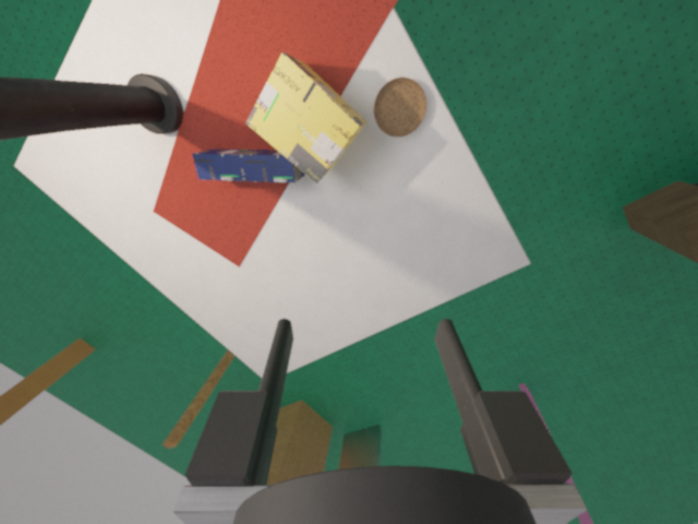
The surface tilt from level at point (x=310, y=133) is 0°.
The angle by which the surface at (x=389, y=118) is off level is 1°.
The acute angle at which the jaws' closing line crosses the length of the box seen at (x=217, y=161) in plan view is 1°.
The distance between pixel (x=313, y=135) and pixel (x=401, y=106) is 6 inches.
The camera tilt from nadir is 30°.
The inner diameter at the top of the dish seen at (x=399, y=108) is 3 inches.
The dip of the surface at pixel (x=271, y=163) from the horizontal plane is 0°.
